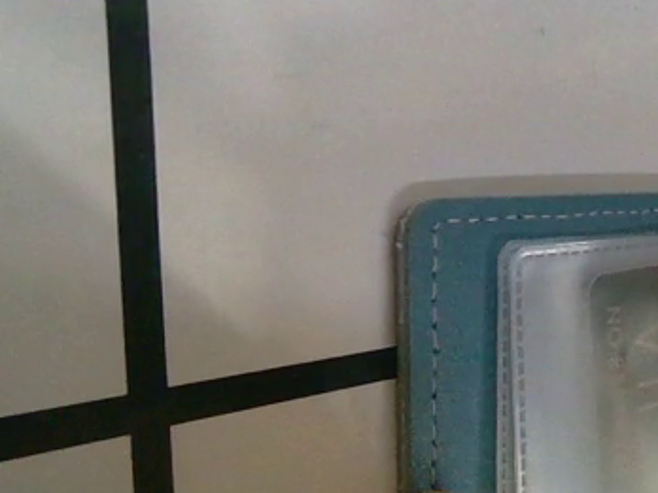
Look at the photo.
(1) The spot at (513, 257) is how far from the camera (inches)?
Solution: Approximately 3.5 inches
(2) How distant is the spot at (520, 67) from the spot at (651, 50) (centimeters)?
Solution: Approximately 3.1 centimeters
